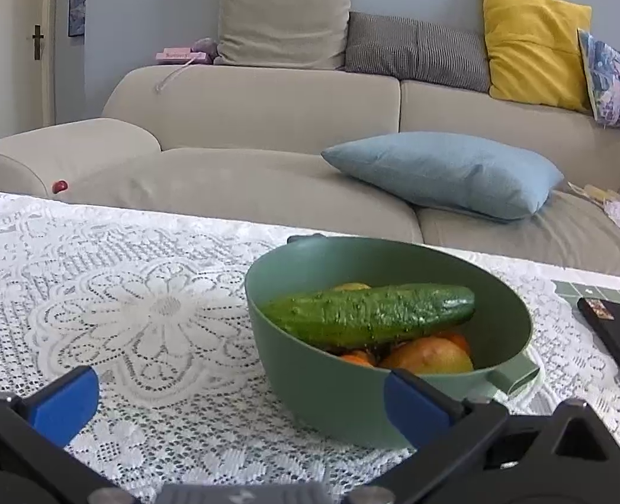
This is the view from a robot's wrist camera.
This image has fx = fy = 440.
need distance point (294,197) to point (445,309)
(in cm) Roughly is fine. Answer: 53 centimeters
Need to know the nearer one: point (57,186) or point (81,25). Answer: point (57,186)
Does point (294,197) lie farther from the camera than point (445,309)? Answer: yes
hey which is further back, point (532,19) or point (164,333) Answer: point (532,19)
Quick one: depth of point (145,187)? (in cm) Roughly is fine. Answer: 80 centimeters
dist point (57,186) to point (532,19)? (in cm) Roughly is fine. Answer: 150 centimeters
I'm wondering how far point (145,187) is from point (164,333). (in cm) Roughly is fine. Answer: 52 centimeters
